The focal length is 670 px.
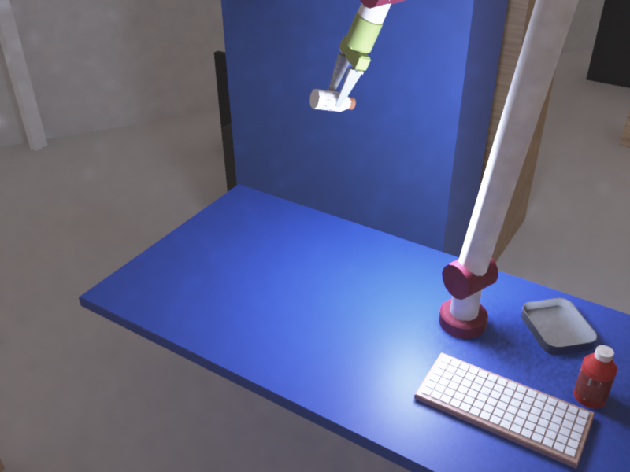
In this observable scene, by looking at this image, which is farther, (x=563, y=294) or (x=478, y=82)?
(x=478, y=82)

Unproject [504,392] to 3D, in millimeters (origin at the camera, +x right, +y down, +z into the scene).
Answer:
(357, 294, 1253)

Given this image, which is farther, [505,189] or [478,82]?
[478,82]

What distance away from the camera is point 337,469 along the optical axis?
1.892 metres

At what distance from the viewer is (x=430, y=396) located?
1.251 meters

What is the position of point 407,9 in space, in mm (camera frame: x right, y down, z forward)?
(245, -599, 1762)

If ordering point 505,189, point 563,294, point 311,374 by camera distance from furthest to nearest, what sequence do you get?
1. point 563,294
2. point 311,374
3. point 505,189

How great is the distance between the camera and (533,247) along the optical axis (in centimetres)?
276.5

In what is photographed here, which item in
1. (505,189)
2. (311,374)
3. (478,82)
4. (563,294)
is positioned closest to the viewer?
(505,189)

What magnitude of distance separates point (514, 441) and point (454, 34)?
104.3cm

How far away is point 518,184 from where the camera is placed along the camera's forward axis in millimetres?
2592

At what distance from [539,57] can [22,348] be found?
6.507 ft

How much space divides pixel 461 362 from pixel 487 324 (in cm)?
14.9

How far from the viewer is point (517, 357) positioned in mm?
1350

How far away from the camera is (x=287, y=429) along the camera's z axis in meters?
2.006

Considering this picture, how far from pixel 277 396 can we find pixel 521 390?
0.463 metres

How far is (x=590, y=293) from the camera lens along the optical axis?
2.521 m

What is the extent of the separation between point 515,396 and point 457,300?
228 millimetres

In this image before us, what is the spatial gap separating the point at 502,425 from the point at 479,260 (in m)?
0.310

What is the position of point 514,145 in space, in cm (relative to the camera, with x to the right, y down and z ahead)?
(33.5, -15.1, 111.5)

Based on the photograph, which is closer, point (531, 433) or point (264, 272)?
point (531, 433)

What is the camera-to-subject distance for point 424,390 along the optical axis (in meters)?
1.258

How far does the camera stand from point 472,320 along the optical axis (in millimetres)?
1391
